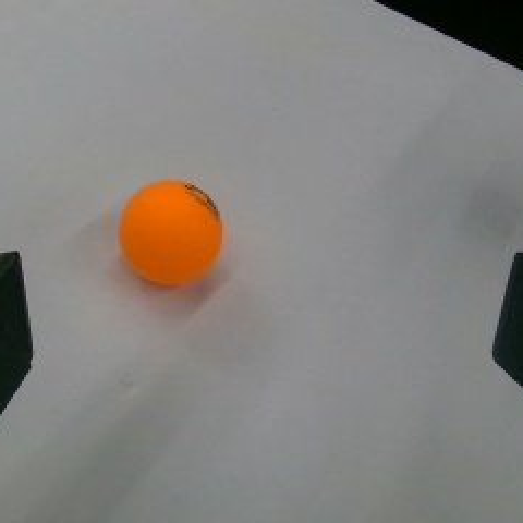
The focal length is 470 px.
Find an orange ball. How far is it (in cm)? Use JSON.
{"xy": [171, 229], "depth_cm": 17.0}
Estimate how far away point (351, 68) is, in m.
0.33
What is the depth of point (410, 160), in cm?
27.9
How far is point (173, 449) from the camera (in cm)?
15.6
